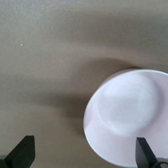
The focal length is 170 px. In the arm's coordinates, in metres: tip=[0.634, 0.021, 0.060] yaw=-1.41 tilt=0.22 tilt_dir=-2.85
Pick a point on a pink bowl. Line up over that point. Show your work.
Pink bowl: pixel (141, 115)
Spot straight below the gripper: (86, 131)
Offset right in the picture ≈ 0.072 m
Offset up in the picture ≈ -0.002 m
Picture right, in the arm's axes = (cos(yaw), sin(yaw)) = (cos(-1.41), sin(-1.41)) = (0.160, -0.987)
Picture up, in the arm's axes = (-sin(yaw), cos(yaw)) = (0.987, 0.160)
Move = offset right × picture right + offset up × picture up = 0.072 × (0.160, -0.987) + (-0.002) × (0.987, 0.160) = (0.010, -0.071) m
New position = tip + move = (0.634, 0.021) + (0.010, -0.071) = (0.644, -0.050) m
Length of the move = √(0.010² + (-0.071)²) = 0.072 m
Lined up before the move (within 0.02 m)? 0.072 ≥ 0.02, so no
